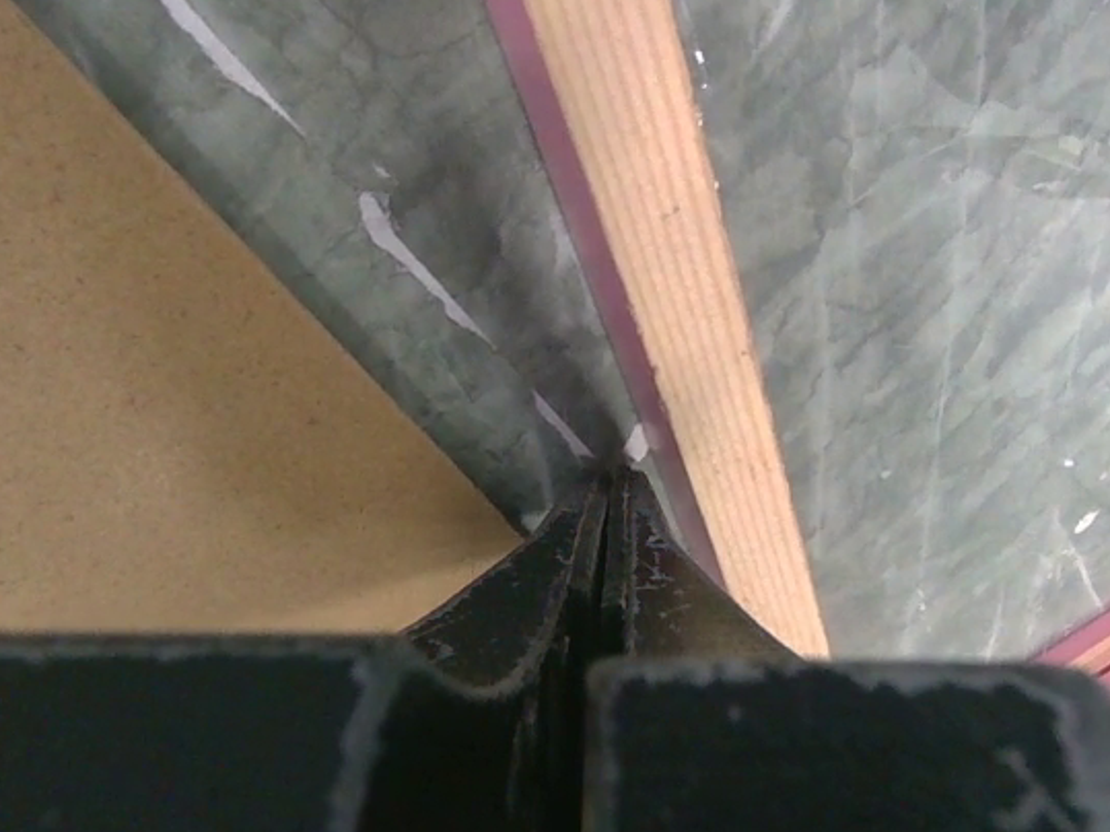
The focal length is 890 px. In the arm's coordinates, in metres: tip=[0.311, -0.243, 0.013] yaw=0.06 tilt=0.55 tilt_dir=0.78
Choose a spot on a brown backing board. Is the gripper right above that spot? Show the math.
Brown backing board: pixel (97, 449)
Where the gripper would land: (613, 481)
Error right in the image: about -0.069 m
Error up in the image: about 0.027 m
Image right, in the arm's axes = (cos(yaw), sin(yaw)) = (cos(0.06), sin(0.06)) = (0.998, 0.060)
Image up, in the arm's axes = (-sin(yaw), cos(yaw)) = (-0.060, 0.998)
Move = error right * image right + error up * image up = -0.069 * (0.998, 0.060) + 0.027 * (-0.060, 0.998) = (-0.070, 0.023) m
Goal = tip + move = (0.311, -0.243) + (-0.070, 0.023) = (0.241, -0.220) m
Length of the move = sqrt((-0.070)^2 + 0.023^2) = 0.074 m
Lined up (within 0.02 m)? 0.074 >= 0.02, so no
